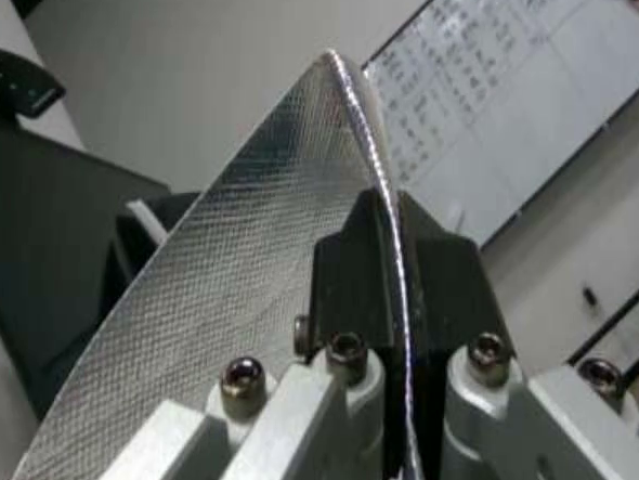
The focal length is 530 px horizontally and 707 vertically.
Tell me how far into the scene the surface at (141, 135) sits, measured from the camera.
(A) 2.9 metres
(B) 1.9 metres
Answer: A
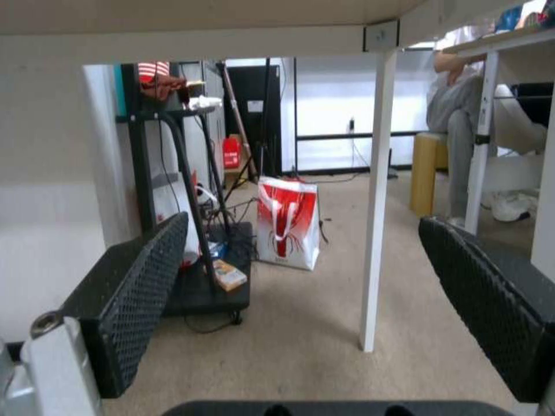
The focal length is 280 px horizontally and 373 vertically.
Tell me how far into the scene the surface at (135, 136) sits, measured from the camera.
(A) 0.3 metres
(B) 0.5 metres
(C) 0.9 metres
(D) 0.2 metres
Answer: C
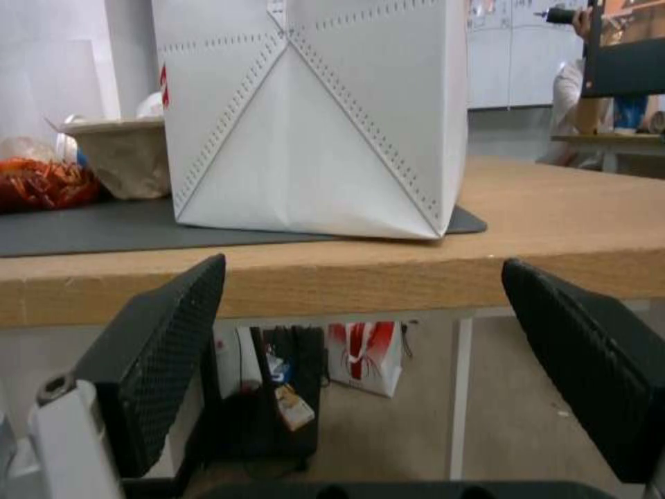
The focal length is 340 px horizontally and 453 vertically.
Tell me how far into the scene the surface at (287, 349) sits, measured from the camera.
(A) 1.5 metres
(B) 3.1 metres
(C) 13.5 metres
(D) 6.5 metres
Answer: A
